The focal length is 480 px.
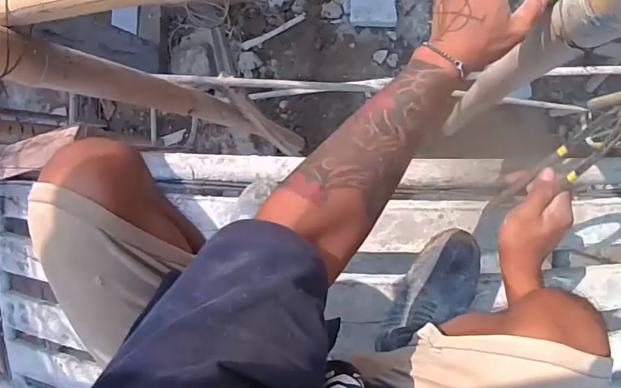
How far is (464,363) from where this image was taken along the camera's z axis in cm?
29.0

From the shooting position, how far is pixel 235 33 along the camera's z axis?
266.7 cm

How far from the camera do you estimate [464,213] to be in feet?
2.171

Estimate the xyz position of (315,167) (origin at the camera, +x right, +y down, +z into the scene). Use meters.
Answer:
(0.004, -0.019, 0.346)

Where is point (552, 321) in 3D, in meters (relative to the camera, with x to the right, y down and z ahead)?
(0.146, 0.084, 0.261)

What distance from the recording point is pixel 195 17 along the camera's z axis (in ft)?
8.856

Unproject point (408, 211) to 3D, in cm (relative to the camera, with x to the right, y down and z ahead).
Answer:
(13.8, 2.5, 66.6)

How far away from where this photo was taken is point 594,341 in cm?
25.2

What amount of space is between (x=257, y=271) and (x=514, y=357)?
0.159 meters

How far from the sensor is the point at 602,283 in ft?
2.054

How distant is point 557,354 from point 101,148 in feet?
1.069

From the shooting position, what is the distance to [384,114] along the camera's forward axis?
37.1cm

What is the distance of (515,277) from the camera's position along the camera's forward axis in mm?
459

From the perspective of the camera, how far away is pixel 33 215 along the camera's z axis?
30.4cm

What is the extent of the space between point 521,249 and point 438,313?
20.2 centimetres
